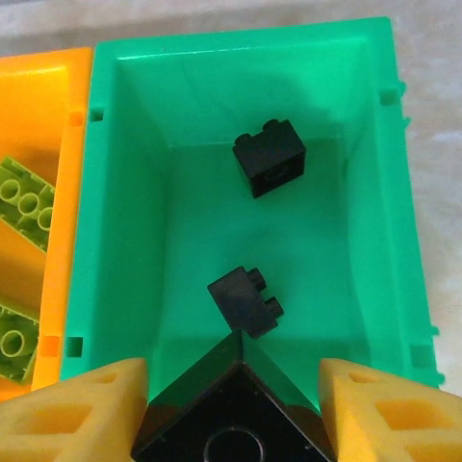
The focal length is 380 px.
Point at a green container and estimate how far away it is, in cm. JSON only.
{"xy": [172, 217], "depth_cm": 21.4}
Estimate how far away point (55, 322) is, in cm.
13.4
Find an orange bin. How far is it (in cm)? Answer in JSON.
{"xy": [18, 106], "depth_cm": 18.6}
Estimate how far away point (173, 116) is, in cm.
19.2
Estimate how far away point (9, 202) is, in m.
0.212
